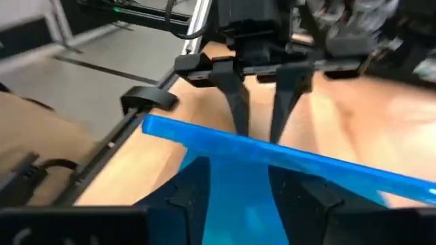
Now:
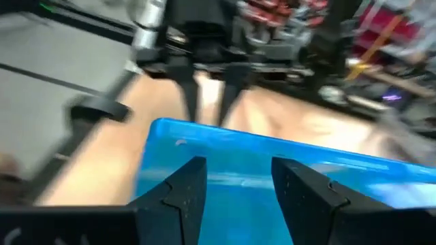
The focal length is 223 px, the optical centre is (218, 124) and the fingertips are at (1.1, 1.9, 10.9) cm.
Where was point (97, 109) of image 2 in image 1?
[146, 98]
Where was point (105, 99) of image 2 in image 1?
[157, 89]
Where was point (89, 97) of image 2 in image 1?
[140, 88]
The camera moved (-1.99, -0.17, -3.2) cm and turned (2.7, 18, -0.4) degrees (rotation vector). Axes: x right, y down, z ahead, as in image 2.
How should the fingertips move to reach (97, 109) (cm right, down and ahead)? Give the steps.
In image 1: (146, 98)
Lens distortion: small
Corrected for the turn = (146, 98) rotated by (-2.7, -18, 0.4) degrees = (57, 104)
Parallax in x = 57 - 97 = -40 px
Pixels from centre = 57 - 218 = -161 px
Depth = (focal length · move right - pixels from centre · move ahead) / parallax = (223 · (-1.99) - (-161) · (-3.2)) / (-40) = (-443.77 - 515.2) / (-40) = -958.97 / (-40) = 24.0 cm
Right of the camera ≈ -13.3 cm
Down from the camera ≈ -1.6 cm
From the fingertips = (right, down, depth) - fingertips = (-13.3, -1.6, 24.0) - (1.1, 1.9, 10.9) = (-14.4, -3.5, 13.1) cm
Would closing now pinch that exact spot? no
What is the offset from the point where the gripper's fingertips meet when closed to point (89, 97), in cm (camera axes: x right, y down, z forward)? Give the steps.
In image 1: (140, 88)
Lens distortion: small
Corrected for the turn = (140, 88) rotated by (-2.7, -18, 0.4) degrees = (50, 92)
Parallax in x = 50 - 89 = -39 px
Pixels from centre = 50 - 218 = -168 px
Depth = (focal length · move right - pixels from centre · move ahead) / parallax = (223 · (-1.99) - (-168) · (-3.2)) / (-39) = (-443.77 - 537.6) / (-39) = -981.37 / (-39) = 25.2 cm
Right of the camera ≈ -14.8 cm
Down from the camera ≈ -3.0 cm
From the fingertips = (right, down, depth) - fingertips = (-14.8, -3.0, 25.2) - (1.1, 1.9, 10.9) = (-15.9, -4.9, 14.3) cm
Would closing now pinch that exact spot? no
